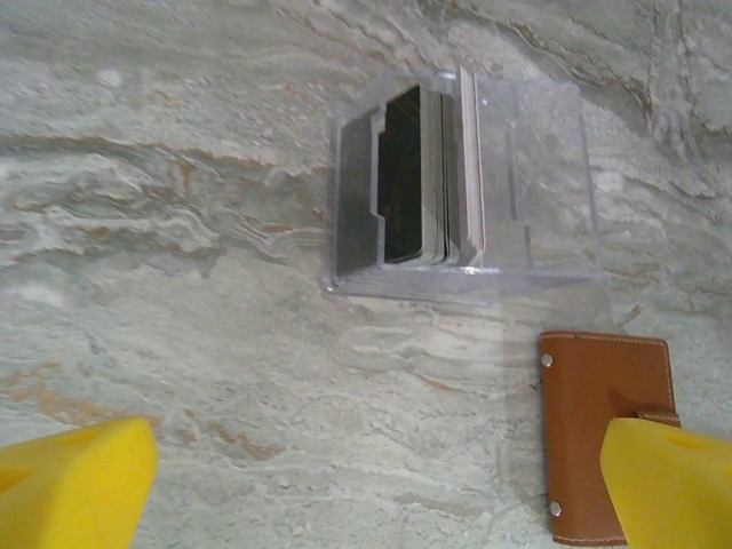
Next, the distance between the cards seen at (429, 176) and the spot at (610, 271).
6.2 in
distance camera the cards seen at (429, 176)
7.8 in
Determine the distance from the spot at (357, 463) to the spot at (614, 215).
9.0 in
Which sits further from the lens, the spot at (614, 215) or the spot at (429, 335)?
the spot at (614, 215)
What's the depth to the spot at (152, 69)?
9.3 in
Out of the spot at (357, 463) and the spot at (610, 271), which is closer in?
the spot at (357, 463)
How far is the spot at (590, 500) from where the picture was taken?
8.7 in
